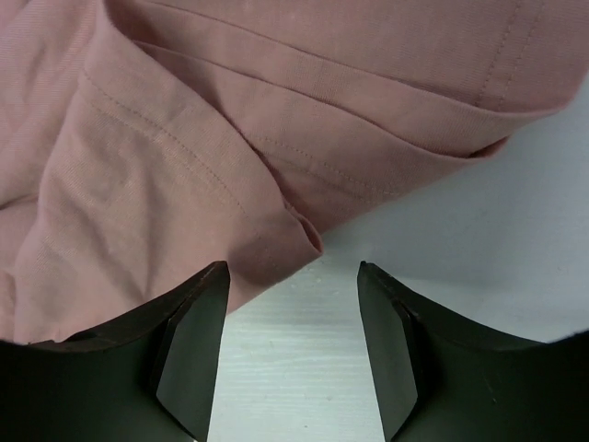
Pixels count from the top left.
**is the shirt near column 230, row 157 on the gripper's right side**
no

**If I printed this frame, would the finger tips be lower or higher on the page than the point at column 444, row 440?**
higher

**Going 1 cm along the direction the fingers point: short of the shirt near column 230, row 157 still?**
yes

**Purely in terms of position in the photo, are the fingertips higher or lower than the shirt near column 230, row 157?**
lower

